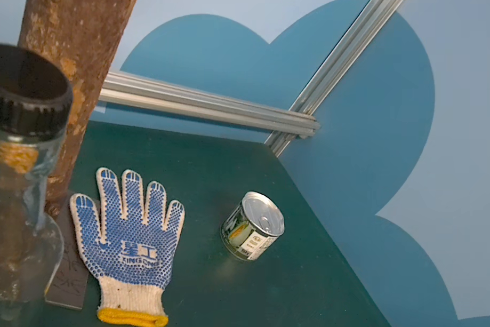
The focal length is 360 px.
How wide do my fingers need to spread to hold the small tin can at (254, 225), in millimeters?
89 millimeters

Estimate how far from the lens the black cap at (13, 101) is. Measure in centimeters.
8.8 centimeters

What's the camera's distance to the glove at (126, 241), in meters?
0.411 meters

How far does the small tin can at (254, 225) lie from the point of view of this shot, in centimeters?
47.6 centimeters

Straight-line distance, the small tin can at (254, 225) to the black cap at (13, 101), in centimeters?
40.6 centimeters

